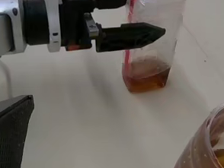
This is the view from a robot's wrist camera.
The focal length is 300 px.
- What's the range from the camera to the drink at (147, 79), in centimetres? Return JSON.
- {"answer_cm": 36.9}
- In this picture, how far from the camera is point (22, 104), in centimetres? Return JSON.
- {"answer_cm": 9.4}
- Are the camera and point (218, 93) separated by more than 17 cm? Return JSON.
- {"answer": true}
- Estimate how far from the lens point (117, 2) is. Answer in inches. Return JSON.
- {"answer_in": 13.8}
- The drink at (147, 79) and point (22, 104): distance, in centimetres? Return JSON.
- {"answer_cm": 28.5}
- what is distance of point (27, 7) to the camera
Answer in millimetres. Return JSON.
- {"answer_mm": 276}
